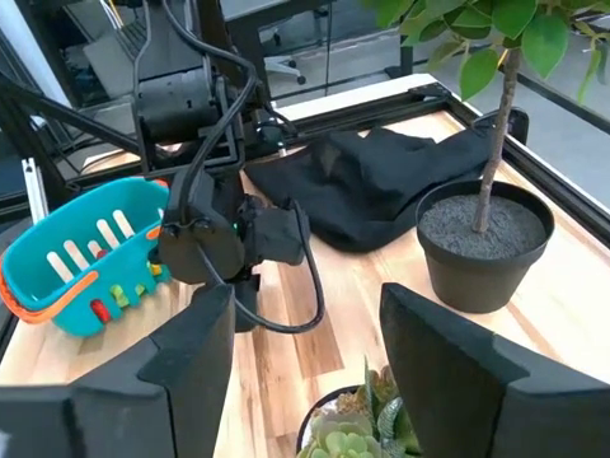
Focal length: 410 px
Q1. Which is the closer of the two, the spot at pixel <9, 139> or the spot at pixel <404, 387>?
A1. spot at pixel <404, 387>

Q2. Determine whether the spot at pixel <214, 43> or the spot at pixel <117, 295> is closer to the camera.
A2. spot at pixel <214, 43>

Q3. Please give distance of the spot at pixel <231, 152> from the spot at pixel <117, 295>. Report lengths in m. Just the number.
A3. 0.272

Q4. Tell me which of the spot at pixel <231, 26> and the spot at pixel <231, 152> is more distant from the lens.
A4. spot at pixel <231, 26>

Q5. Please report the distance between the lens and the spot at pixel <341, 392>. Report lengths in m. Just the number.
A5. 0.334

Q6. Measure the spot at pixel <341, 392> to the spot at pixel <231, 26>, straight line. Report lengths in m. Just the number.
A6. 0.991

